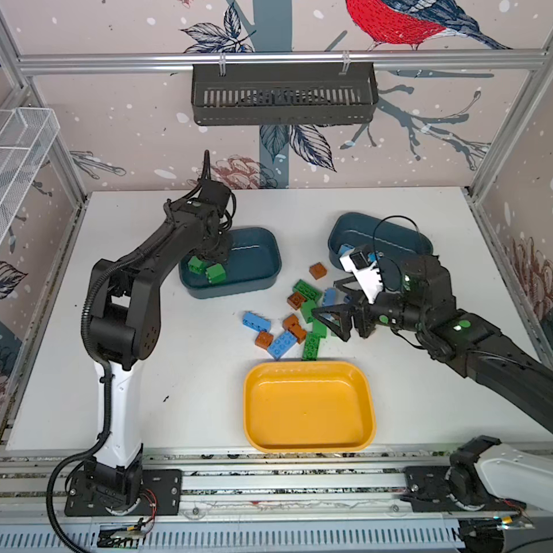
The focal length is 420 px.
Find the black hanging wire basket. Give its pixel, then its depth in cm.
(230, 94), 110.1 cm
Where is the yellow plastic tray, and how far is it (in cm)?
(291, 406), 84.5 cm
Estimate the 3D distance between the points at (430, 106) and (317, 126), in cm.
29.7
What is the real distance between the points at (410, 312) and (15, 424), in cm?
79.1
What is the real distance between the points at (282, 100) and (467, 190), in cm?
65.2
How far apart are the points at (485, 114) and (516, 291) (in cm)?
46.9
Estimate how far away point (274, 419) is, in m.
0.822
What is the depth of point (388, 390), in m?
0.876
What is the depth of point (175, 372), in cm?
89.1
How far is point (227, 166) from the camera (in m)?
1.230
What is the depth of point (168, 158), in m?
1.208
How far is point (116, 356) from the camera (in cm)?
58.8
